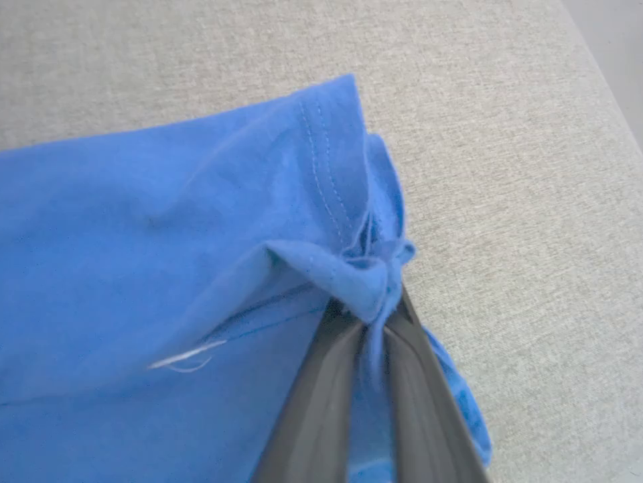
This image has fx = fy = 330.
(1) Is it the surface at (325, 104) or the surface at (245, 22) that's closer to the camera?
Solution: the surface at (325, 104)
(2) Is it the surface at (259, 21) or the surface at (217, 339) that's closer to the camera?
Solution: the surface at (217, 339)
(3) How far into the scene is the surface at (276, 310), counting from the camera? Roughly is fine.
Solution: 12 centimeters
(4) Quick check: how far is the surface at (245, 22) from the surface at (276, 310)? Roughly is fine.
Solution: 13 centimeters
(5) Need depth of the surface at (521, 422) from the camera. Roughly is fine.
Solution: 13 centimeters
